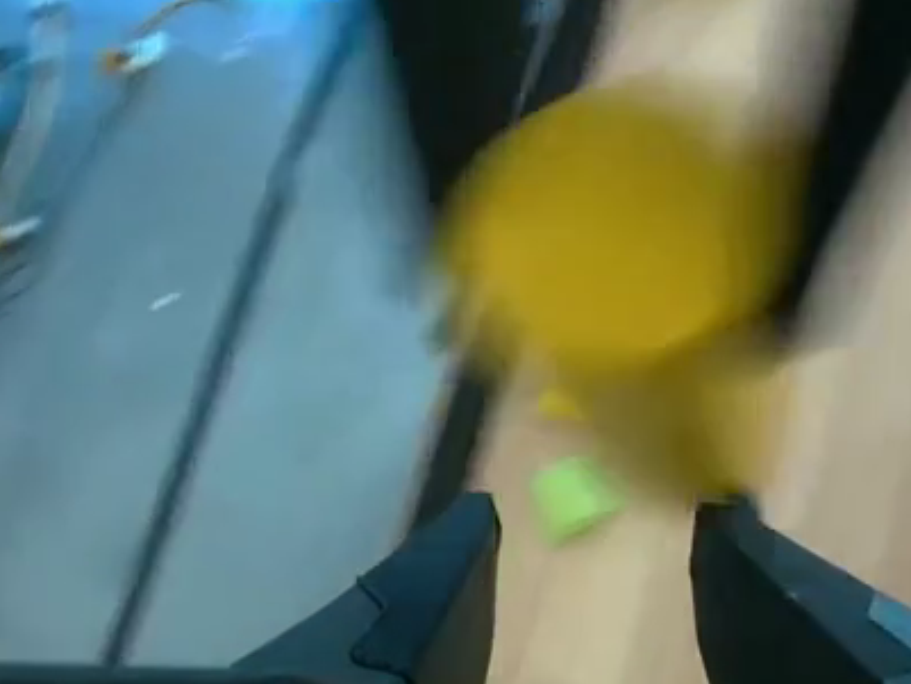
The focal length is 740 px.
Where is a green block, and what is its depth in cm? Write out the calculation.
Pixel: (578, 498)
Edges: (540, 512), (605, 480)
Size in pixels = sqrt((605 - 540)^2 + (512 - 480)^2) = 72 px
True size: about 3.3 cm
Distance = focal length * true size / size in pixels = 740 * 3.3 / 72 = 33.9 cm
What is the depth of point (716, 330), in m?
0.066
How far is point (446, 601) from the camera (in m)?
0.071
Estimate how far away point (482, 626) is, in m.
0.090
